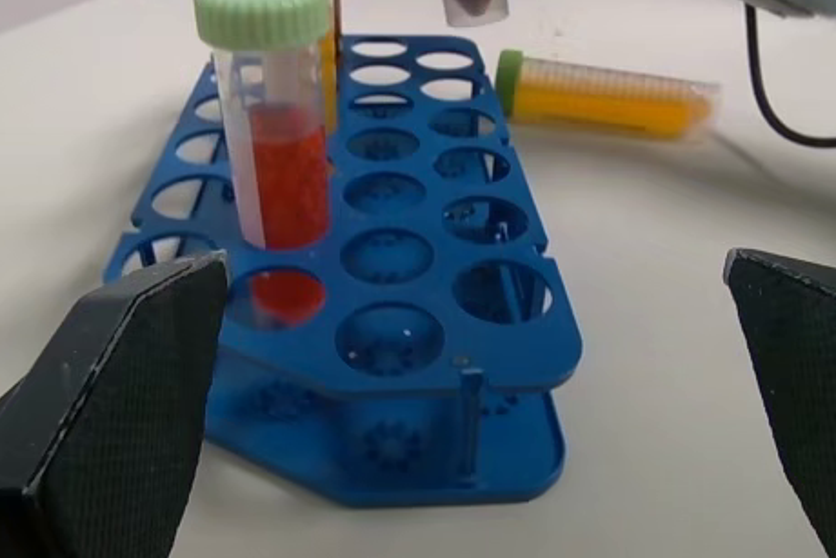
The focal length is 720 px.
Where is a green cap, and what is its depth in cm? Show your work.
Location: (244, 9)
Edges: (195, 10), (329, 10)
Apparent size = 329 − 195 = 134 px
Actual size ≈ 3.3 cm
Distance = focal length × actual size / apparent size = 720 × 3.3 / 134 = 17.7 cm
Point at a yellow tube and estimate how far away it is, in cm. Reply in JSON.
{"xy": [540, 91], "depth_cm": 38.5}
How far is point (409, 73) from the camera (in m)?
0.323
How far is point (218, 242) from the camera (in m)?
0.212
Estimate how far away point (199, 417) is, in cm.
8.8
